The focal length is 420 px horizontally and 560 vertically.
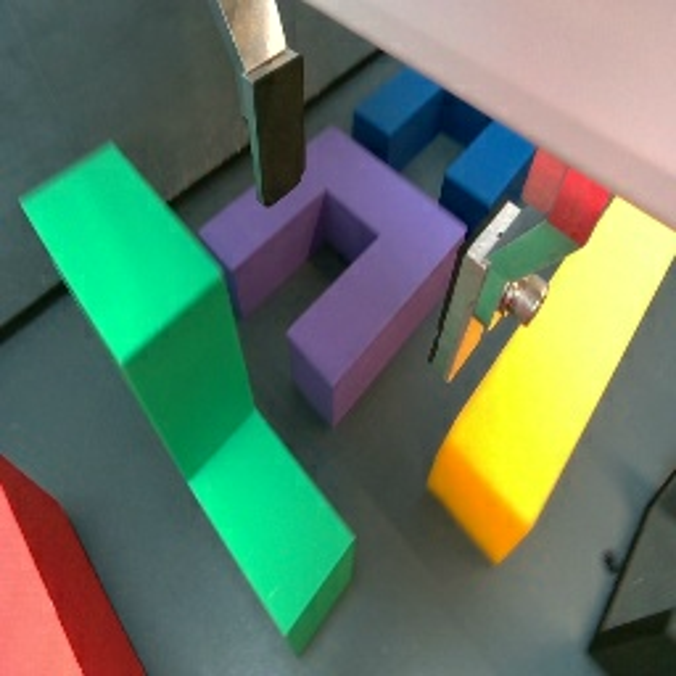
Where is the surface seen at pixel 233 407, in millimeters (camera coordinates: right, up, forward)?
(-32, -17, 139)

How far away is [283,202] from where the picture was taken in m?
0.223

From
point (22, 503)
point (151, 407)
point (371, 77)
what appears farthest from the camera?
point (371, 77)

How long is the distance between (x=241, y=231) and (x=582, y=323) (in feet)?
0.536

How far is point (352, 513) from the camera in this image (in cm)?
17.9

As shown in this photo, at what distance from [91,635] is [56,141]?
195 millimetres

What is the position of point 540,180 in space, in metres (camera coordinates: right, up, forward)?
(0.051, 0.029, 0.099)

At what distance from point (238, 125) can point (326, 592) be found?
0.230 m

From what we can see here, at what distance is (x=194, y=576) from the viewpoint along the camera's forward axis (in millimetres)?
168

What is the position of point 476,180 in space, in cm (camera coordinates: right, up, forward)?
(8.2, 6.7, 23.0)

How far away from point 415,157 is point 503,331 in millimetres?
118

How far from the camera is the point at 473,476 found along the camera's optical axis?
15.1 cm

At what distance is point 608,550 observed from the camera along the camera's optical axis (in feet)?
0.562

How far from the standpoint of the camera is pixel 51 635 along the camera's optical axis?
0.111 metres

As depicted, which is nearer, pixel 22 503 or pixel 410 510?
pixel 22 503

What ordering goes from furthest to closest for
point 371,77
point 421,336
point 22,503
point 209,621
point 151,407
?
point 371,77, point 421,336, point 209,621, point 22,503, point 151,407

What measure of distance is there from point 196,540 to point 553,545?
0.493 ft

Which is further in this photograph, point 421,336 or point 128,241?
point 421,336

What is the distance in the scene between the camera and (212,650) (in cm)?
15.6

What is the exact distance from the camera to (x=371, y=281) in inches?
7.79

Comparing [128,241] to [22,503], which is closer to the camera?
[128,241]

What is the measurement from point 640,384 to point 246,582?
20.2 centimetres

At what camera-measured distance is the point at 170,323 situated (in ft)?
0.334
